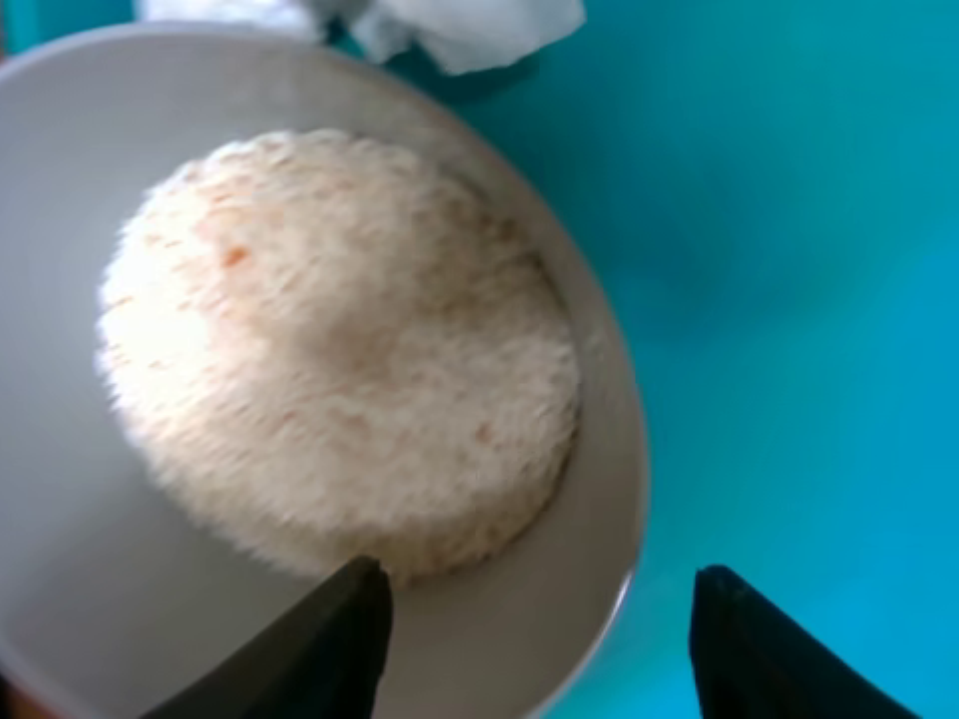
What's the approach-axis offset to the bowl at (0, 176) from the fingertips? Reply in plain English.
Counting only the direction the gripper points, the bowl is ahead of the jaw tips by 1.3 in.
In image terms, is the bowl left of the end effector?
Yep
wrist view, how much up or down to line the jaws with the bowl? Reply in plain English.
On the wrist cam picture, the bowl is away from where the fingers aim, vertically, by 2.1 in up.
